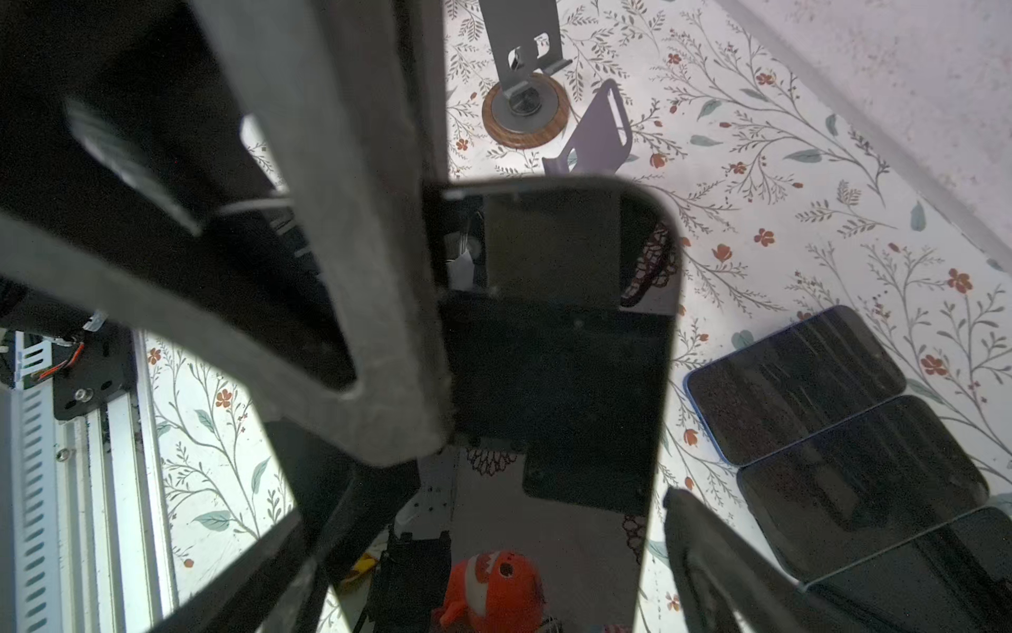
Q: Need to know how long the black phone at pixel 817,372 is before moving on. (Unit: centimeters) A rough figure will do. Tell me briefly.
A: Judging from the image, the black phone at pixel 817,372 is about 15 cm long.
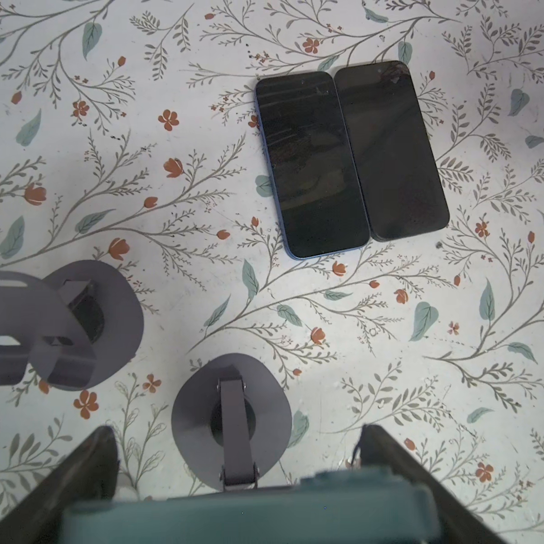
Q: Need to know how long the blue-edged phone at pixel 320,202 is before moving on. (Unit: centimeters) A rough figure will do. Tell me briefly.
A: Judging from the image, the blue-edged phone at pixel 320,202 is about 15 cm long.
